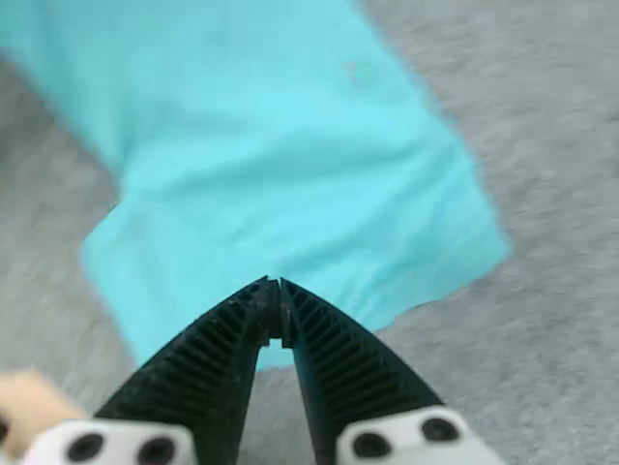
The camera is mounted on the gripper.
need distance pixel (x=547, y=316) to pixel (x=422, y=413)
Measure in centimeters. It comes to 24.7cm.
Which of these is closer to the viewer: pixel (x=338, y=139) or pixel (x=226, y=397)? Closer: pixel (x=226, y=397)
between pixel (x=419, y=87) and pixel (x=338, y=342) which is further from camera Pixel (x=419, y=87) lies farther out.
Tell me the distance between the camera and pixel (x=308, y=52). Measure in centimeters. I'd say 21.6cm.
Pixel (x=422, y=413) and pixel (x=547, y=316): which of them is farther from the lens? That would be pixel (x=547, y=316).
